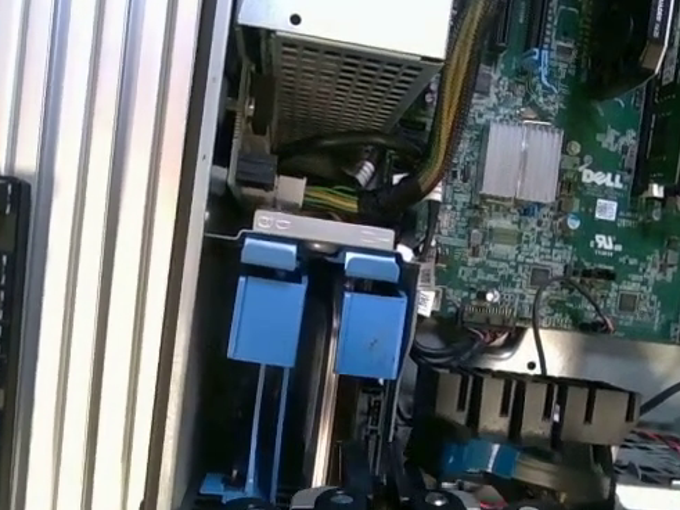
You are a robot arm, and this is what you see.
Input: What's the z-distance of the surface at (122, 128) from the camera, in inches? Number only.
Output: 12.7
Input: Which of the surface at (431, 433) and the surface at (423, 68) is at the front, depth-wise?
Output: surface at (423, 68)
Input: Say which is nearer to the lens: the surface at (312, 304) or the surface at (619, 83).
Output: surface at (312, 304)
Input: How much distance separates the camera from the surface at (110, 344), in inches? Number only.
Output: 12.5
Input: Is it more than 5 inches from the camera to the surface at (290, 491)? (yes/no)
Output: Yes.
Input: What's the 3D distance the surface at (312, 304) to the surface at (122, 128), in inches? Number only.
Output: 7.9
